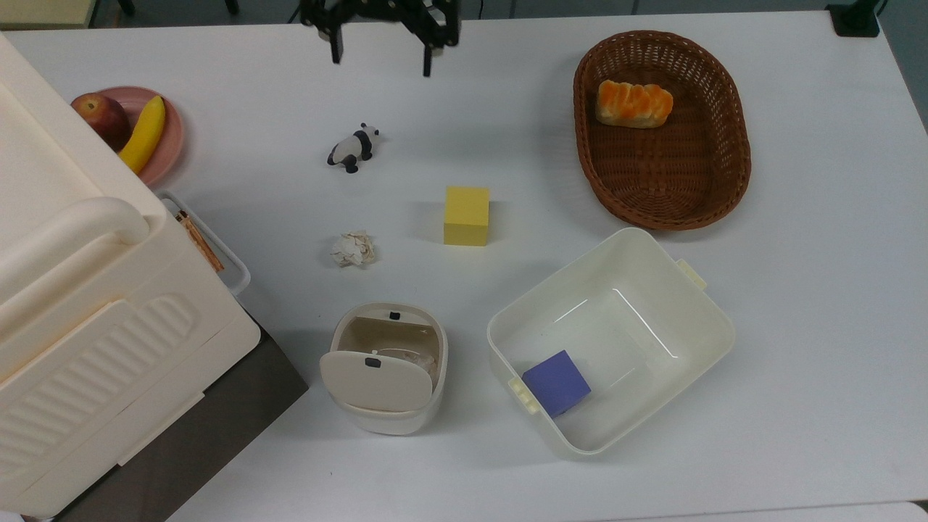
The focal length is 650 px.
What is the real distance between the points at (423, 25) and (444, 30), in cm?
2.1
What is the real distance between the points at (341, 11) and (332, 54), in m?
0.060
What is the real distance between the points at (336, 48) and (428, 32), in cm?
9.9
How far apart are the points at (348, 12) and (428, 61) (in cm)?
9.0
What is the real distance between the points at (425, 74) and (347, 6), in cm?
10.3
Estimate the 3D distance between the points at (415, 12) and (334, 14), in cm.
7.6
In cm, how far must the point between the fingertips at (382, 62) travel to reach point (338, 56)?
4.4
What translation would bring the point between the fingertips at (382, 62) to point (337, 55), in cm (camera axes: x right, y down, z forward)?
-4.3, -0.3, -1.5
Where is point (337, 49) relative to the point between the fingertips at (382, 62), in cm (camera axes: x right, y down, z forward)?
-4.3, -0.7, -1.9
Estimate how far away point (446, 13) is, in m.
0.588
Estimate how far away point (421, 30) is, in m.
0.603
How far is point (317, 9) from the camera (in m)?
0.619
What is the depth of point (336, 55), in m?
0.649
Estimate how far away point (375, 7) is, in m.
0.594
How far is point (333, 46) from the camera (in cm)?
64.0
